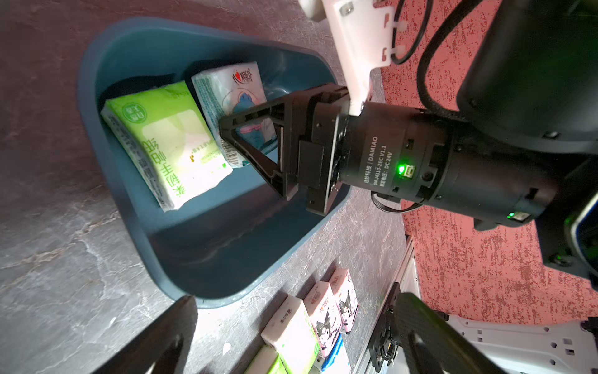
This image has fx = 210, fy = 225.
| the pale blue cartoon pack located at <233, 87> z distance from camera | 159 mm |
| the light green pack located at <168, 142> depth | 141 mm |
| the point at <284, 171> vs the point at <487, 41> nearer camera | the point at <487, 41> |
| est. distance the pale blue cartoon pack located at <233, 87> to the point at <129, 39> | 65 mm |
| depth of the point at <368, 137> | 128 mm |
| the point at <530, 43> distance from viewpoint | 73 mm |
